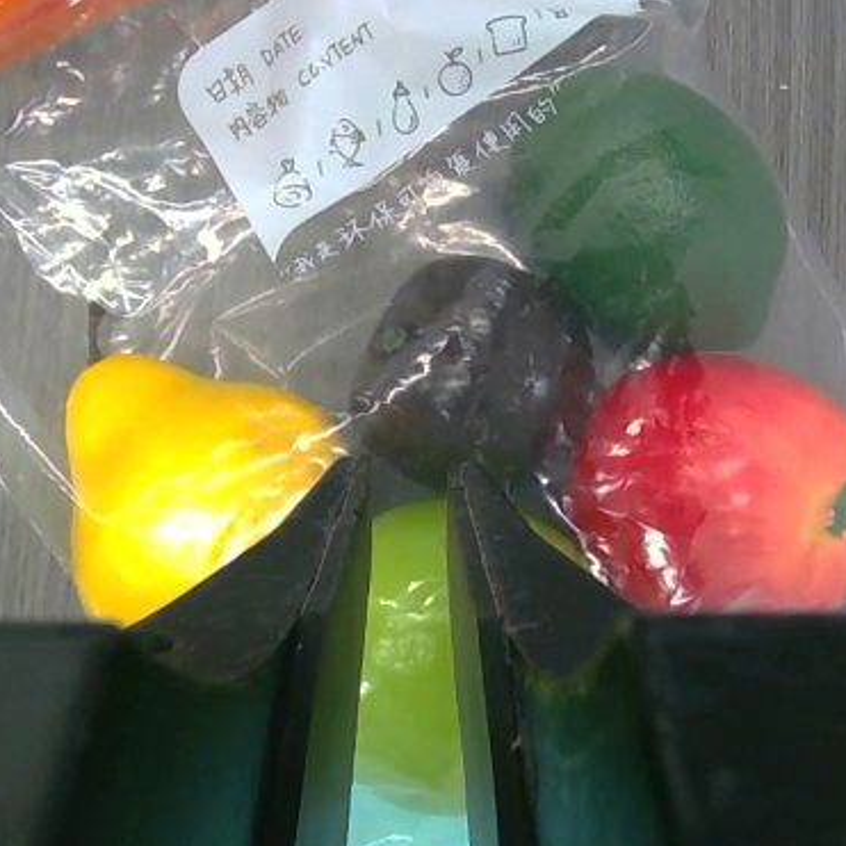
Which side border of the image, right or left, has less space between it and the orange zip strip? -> left
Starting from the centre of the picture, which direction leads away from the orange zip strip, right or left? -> right
